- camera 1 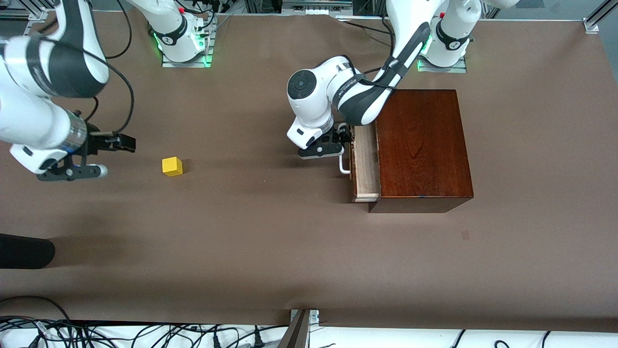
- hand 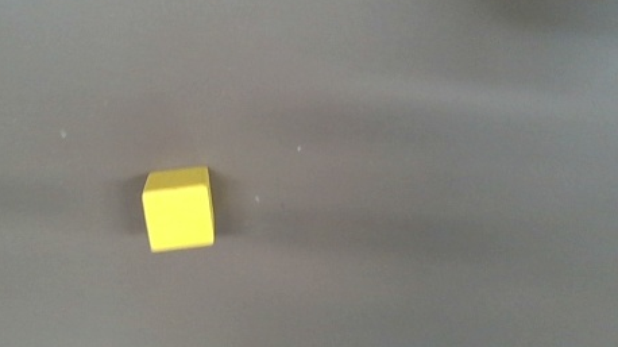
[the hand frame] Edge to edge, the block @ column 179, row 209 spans 0.052 meters.
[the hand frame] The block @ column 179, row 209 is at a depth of 0.395 meters.
